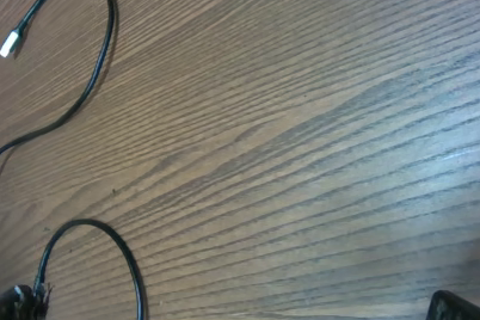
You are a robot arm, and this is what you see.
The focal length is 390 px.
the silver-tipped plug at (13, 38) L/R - left
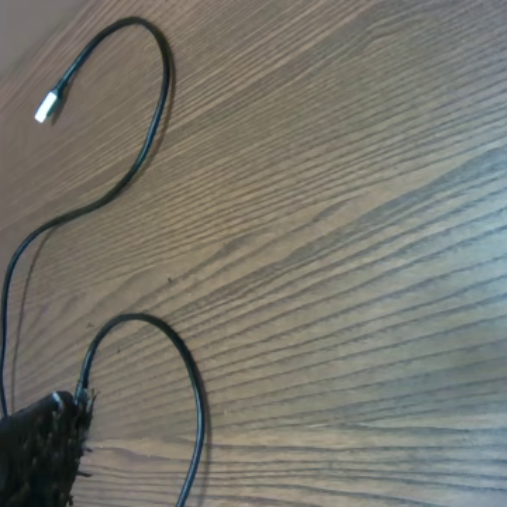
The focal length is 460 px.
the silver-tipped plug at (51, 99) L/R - left
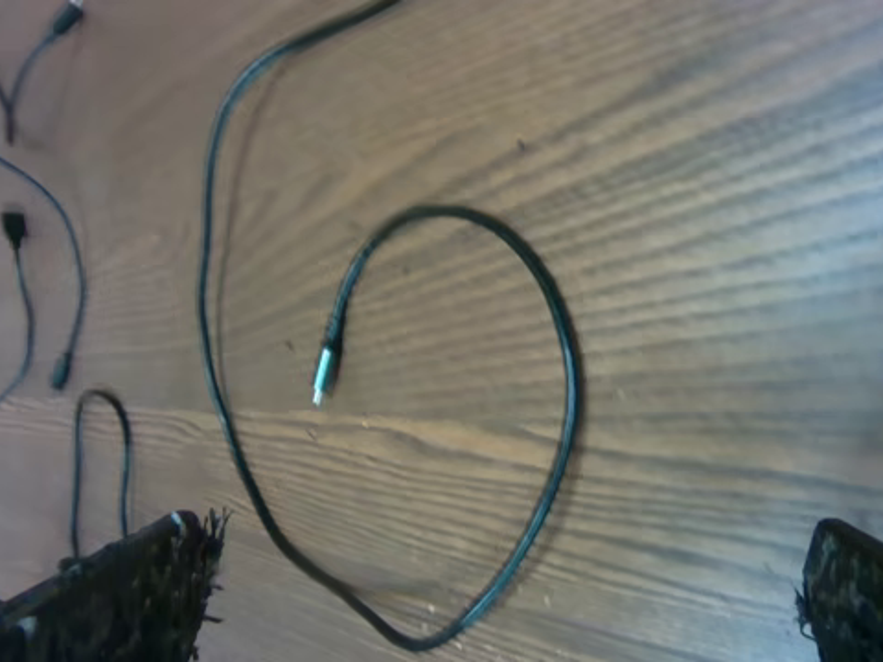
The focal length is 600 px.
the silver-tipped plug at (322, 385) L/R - left
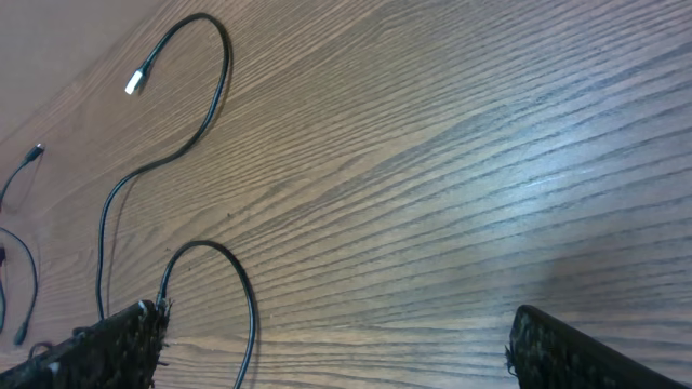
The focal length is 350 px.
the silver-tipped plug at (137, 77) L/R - left
